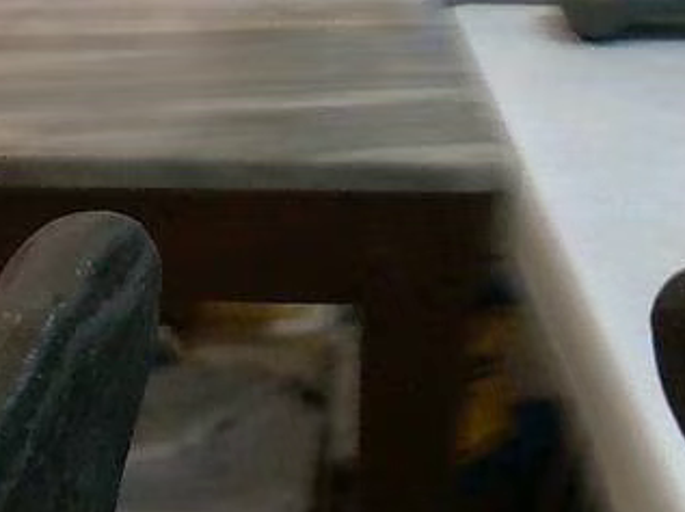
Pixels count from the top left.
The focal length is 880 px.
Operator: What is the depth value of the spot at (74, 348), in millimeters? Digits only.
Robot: 74
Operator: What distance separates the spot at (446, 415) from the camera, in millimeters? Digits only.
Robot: 476
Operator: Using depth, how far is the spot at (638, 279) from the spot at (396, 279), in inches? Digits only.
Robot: 6.0
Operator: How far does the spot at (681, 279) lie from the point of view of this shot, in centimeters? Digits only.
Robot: 10.2
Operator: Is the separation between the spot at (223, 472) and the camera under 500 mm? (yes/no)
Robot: No
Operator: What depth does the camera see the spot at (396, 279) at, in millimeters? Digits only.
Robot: 425
